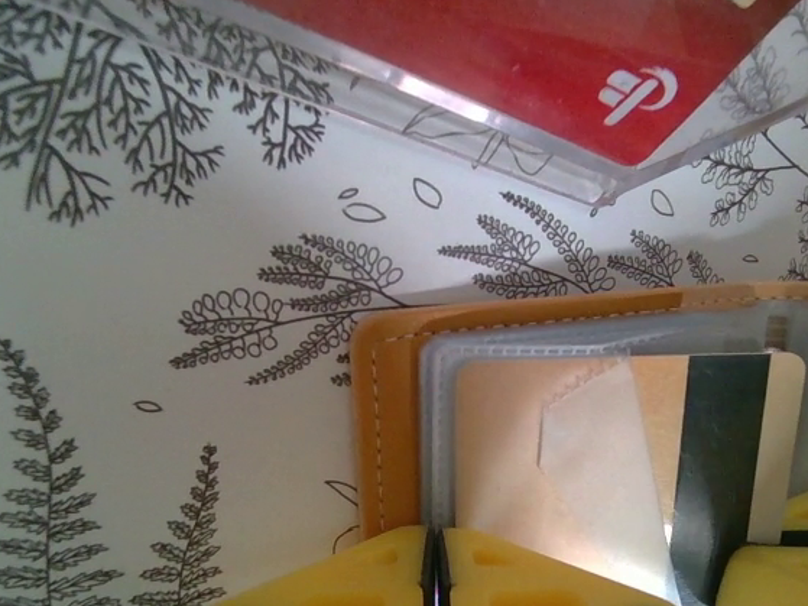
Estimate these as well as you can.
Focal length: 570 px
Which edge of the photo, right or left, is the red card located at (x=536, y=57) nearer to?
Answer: right
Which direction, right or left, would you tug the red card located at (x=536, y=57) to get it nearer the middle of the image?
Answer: left
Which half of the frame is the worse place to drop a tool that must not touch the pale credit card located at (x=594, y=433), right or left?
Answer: right
